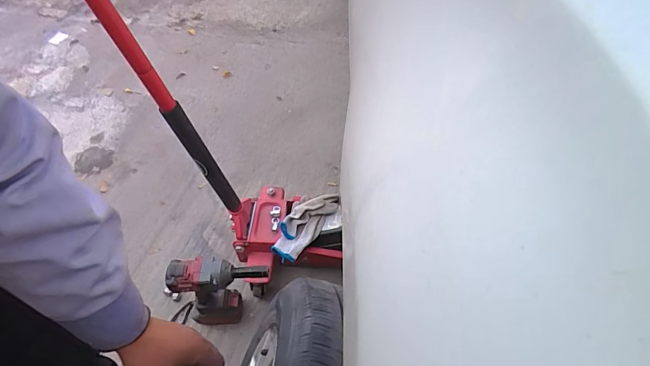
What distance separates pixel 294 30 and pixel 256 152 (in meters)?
0.930

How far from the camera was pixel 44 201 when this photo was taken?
32.6 centimetres

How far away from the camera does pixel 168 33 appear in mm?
2100

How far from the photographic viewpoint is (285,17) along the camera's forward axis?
2.122 meters

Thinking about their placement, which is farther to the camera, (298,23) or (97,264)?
(298,23)

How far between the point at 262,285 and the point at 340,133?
65.9cm

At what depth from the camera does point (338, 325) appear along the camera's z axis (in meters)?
0.494

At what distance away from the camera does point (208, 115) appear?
161.2 cm

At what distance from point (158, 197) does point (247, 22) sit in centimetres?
123.4

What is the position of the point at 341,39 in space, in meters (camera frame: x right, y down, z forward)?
(0.086, -0.726, 1.947)

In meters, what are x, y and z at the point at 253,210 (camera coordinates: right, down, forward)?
(-0.209, 0.081, 1.123)

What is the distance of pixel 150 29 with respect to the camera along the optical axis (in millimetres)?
2141

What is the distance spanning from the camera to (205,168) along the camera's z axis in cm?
90.4

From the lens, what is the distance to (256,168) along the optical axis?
1404mm

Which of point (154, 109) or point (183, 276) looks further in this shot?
point (154, 109)

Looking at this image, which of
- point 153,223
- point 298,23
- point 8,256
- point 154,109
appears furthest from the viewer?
point 298,23

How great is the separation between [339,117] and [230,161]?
0.488 meters

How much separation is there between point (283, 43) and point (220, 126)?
66.2 cm

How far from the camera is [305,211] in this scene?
3.483 ft

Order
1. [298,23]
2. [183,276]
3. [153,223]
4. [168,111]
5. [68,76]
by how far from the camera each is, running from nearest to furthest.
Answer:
[168,111] → [183,276] → [153,223] → [68,76] → [298,23]

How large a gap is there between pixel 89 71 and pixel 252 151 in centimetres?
101.3

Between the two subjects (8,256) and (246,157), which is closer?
(8,256)

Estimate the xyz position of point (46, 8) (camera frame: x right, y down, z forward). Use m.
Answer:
(-1.645, -1.029, 2.278)
